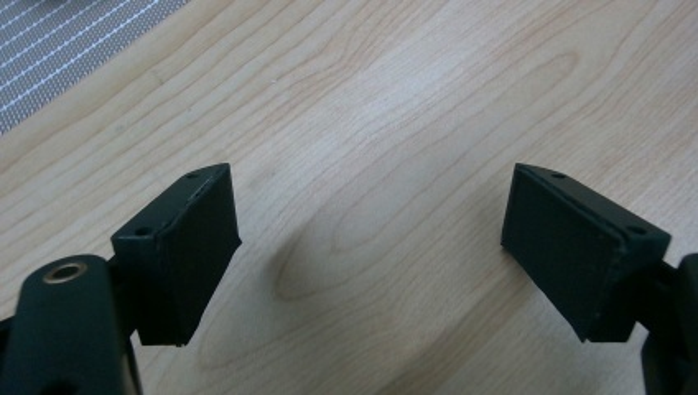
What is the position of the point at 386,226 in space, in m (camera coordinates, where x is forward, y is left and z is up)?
(0.111, -0.011, -0.009)

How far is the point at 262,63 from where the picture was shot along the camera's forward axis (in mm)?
141

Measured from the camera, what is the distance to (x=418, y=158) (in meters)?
0.117

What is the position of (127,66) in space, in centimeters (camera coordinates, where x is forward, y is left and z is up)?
(15.3, 9.5, 5.7)

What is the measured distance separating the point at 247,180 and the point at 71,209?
2.73 inches

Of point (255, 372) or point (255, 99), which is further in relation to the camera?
point (255, 99)

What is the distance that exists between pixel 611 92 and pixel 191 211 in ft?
0.430

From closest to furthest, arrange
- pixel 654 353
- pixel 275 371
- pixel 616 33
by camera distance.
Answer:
pixel 654 353
pixel 275 371
pixel 616 33

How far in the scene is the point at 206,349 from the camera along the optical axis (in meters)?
0.107

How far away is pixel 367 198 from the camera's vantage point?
115 mm

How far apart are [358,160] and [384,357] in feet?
0.201

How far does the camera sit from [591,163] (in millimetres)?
109

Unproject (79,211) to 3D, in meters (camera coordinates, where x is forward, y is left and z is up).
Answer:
(0.131, 0.100, -0.005)

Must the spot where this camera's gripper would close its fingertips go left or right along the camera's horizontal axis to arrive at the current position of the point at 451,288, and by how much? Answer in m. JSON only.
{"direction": "right", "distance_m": 0.025}

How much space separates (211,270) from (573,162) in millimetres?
109

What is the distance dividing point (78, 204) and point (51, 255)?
20mm

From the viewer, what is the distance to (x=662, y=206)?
0.101 meters

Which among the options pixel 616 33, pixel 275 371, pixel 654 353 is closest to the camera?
pixel 654 353

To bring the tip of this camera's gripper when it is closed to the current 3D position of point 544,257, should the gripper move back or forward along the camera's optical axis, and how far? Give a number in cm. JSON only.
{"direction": "back", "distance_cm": 2.6}

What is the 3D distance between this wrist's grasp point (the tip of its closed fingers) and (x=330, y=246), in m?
0.023

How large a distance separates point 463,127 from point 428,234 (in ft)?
0.127

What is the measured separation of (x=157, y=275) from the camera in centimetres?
6.8

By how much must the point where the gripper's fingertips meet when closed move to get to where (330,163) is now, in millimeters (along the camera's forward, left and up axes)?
(14, 11, 7)

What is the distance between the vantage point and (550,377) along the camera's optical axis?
0.091m

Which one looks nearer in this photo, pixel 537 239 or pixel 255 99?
pixel 537 239

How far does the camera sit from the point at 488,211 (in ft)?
0.355
